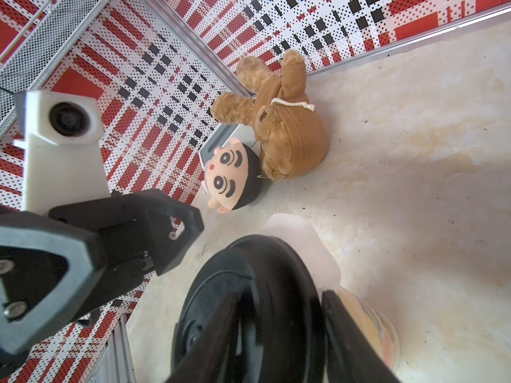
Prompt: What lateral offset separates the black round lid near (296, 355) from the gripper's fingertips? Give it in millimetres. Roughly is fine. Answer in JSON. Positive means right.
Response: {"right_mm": 6}

